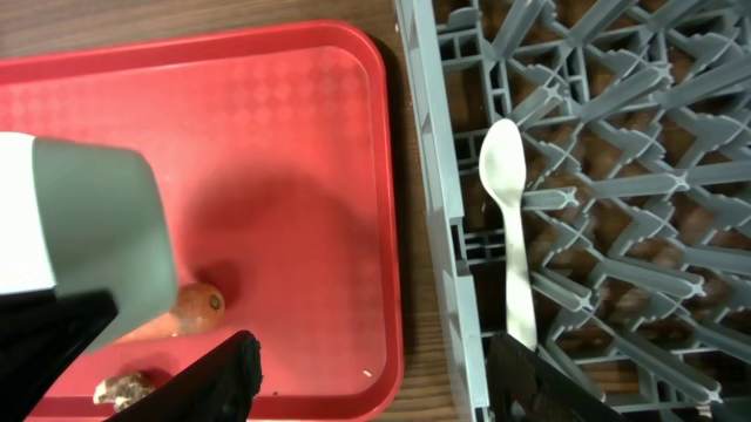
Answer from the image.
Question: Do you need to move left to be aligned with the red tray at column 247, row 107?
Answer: yes

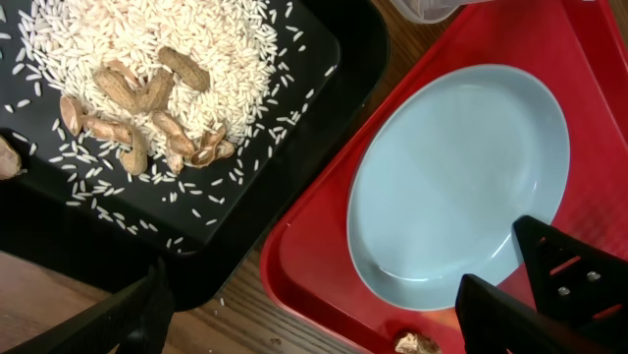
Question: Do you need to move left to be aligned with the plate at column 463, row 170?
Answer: no

